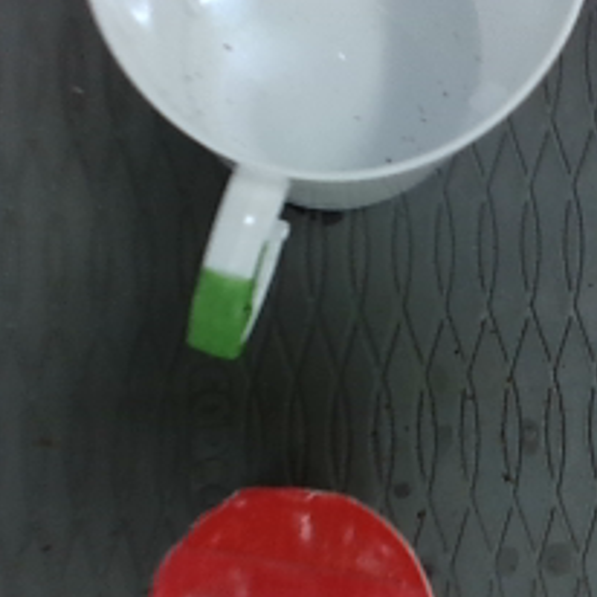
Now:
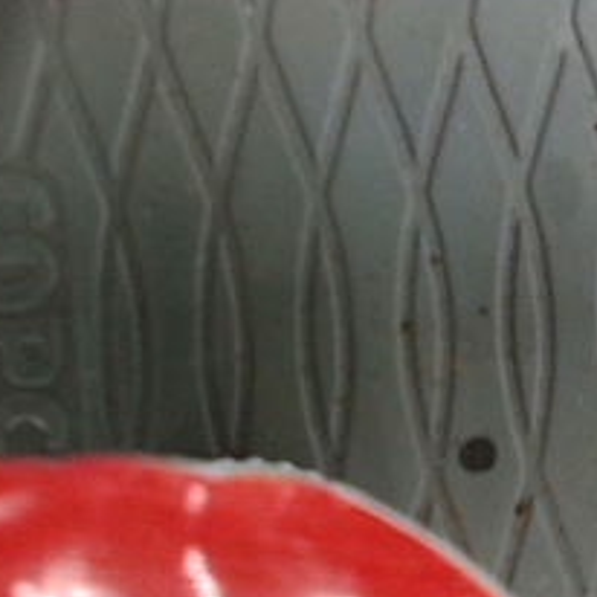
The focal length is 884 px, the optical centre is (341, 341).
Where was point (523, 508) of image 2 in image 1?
[420, 514]
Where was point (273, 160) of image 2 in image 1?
[319, 362]
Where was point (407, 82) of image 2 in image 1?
[376, 331]
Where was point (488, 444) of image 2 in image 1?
[406, 486]
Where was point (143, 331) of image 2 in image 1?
[262, 433]
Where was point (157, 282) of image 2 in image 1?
[268, 413]
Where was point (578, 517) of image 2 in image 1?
[444, 518]
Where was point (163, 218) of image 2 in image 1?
[272, 386]
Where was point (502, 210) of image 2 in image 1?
[415, 386]
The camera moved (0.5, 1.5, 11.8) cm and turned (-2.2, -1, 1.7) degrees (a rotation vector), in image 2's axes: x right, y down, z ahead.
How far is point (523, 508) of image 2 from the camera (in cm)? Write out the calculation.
Match in image 1: (420, 514)
Lens distortion: small
With the camera's turn undone = (420, 514) rotated by (2.2, 1, -1.7) degrees = (440, 477)
Disparity in x = 440 − 523 = -83 px
Pixels from centre = 440 − 341 = 99 px
Depth = (focal length × move right − pixels from centre × move ahead) ÷ disparity = (884 × 0.5 − 99 × 11.8) ÷ (-83) = (442 − 1168.2) ÷ (-83) = -726.2 ÷ (-83) = 8.7 cm
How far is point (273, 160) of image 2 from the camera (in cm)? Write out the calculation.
Match in image 1: (319, 362)
Lens distortion: small
With the camera's turn undone = (319, 362) rotated by (2.2, 1, -1.7) degrees = (335, 328)
Disparity in y = 328 − 160 = 168 px
Pixels from centre = 328 − 341 = -13 px
Depth = (focal length × move down − pixels from centre × move ahead) ÷ disparity = (884 × 1.5 − (-13) × 11.8) ÷ 168 = (1326 − (-153.4)) ÷ 168 = 1479.4 ÷ 168 = 8.8 cm
